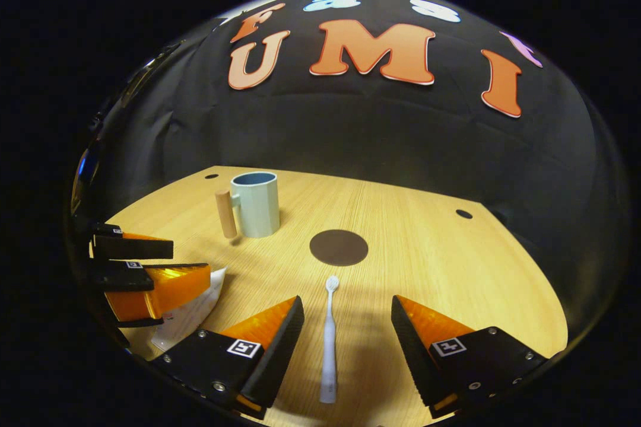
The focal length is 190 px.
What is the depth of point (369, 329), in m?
0.153
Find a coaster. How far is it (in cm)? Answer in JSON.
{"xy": [338, 248], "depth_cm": 26.0}
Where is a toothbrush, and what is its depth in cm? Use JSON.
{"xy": [329, 338], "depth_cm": 13.7}
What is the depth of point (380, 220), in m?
0.345
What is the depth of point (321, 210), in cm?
35.6
